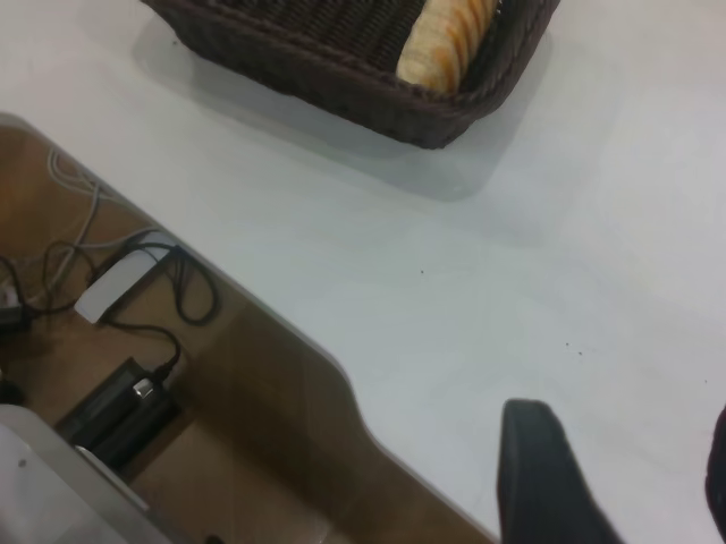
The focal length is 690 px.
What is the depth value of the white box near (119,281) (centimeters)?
roughly 138.2 cm
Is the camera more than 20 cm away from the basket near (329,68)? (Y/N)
Y
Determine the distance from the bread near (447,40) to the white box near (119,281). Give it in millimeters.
roughly 1078 mm
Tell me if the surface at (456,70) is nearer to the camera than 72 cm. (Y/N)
Y
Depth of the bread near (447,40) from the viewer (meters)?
roughly 0.459 m
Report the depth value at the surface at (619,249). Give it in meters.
roughly 0.479 m
